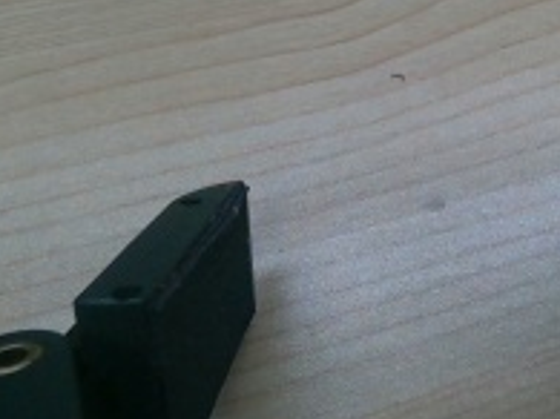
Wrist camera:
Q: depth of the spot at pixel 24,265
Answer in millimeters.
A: 119
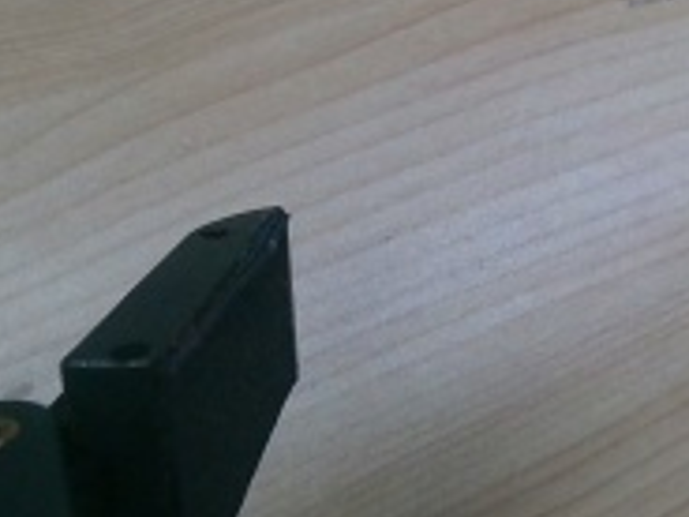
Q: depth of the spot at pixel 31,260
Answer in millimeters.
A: 154
